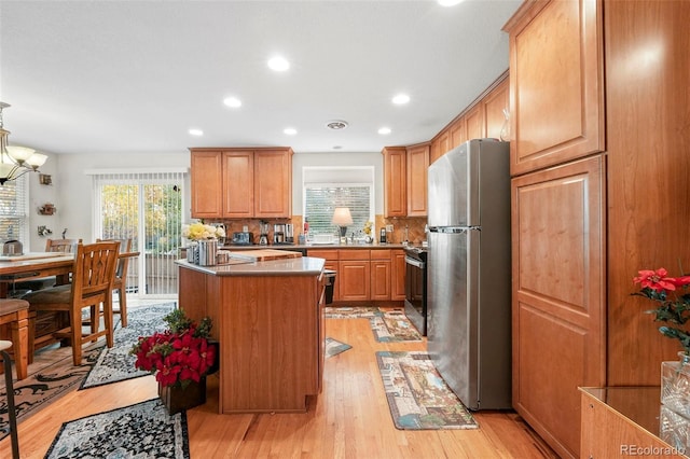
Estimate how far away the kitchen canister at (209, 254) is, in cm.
206.6
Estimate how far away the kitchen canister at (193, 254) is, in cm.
218.6
